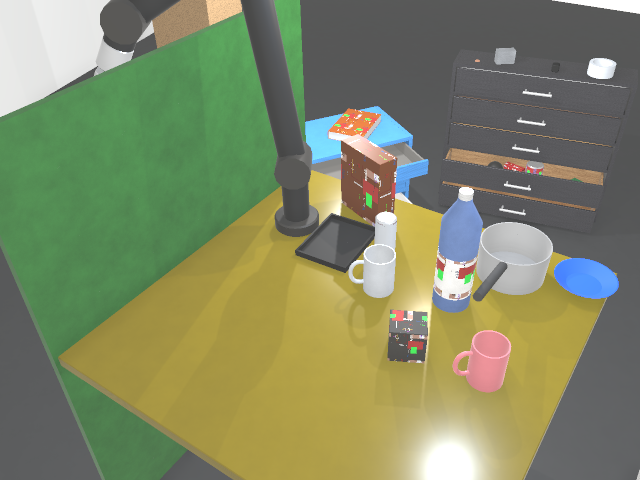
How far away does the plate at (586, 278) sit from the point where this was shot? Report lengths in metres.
1.5 meters
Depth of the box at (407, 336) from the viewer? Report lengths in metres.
1.3 meters
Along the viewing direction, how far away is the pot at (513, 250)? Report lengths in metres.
1.6 meters
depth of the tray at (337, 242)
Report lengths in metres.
1.7 meters
